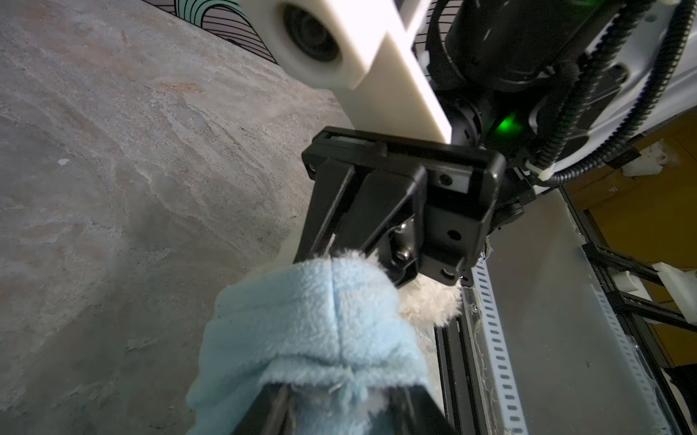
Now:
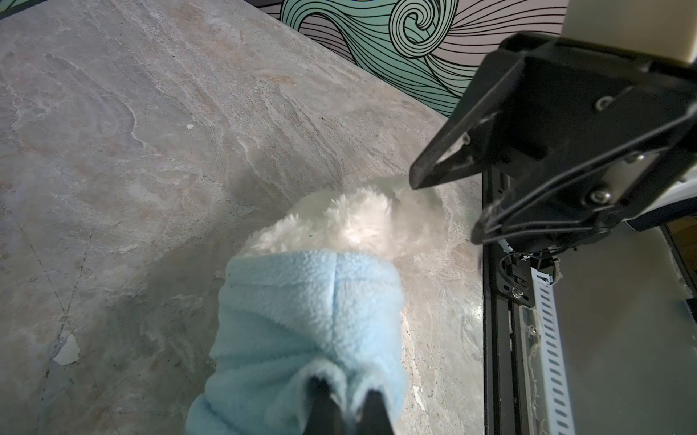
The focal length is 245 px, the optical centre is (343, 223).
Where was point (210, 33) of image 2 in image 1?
[76, 35]
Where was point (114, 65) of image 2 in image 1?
out of view
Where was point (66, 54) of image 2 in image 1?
out of view
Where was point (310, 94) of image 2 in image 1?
[224, 101]
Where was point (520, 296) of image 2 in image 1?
[460, 279]
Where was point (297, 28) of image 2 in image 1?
[199, 23]
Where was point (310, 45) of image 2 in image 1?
[217, 44]
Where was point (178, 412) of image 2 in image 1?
out of view
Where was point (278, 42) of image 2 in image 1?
[175, 42]
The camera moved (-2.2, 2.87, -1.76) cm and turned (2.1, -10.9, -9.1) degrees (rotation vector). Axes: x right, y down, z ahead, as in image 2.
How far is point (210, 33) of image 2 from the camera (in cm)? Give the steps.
In image 1: (76, 35)
Lens distortion: small, but non-square pixels can throw off triangulation
Depth ≈ 40.6 cm
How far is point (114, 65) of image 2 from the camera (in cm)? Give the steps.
In image 1: out of view, so can't triangulate
Depth ≈ 32.2 cm
